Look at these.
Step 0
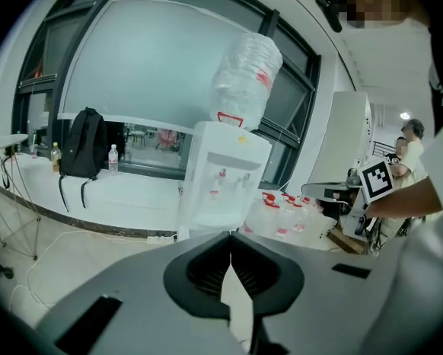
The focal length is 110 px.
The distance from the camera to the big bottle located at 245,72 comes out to 0.330 meters.
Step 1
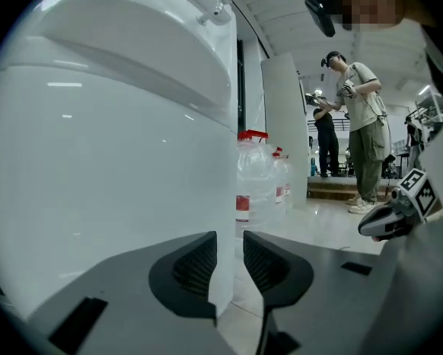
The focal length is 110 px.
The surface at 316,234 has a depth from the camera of 0.492 meters.
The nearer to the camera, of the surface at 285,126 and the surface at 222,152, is the surface at 222,152.
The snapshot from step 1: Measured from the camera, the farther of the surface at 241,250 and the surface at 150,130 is the surface at 241,250.
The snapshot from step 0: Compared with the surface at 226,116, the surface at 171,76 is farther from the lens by 0.280 meters.
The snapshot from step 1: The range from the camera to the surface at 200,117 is 0.117 meters.
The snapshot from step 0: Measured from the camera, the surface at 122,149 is 0.808 meters away.
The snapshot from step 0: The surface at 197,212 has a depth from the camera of 0.469 meters.
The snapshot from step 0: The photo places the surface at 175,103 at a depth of 0.787 meters.
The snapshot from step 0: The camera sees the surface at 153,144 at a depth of 0.892 meters.
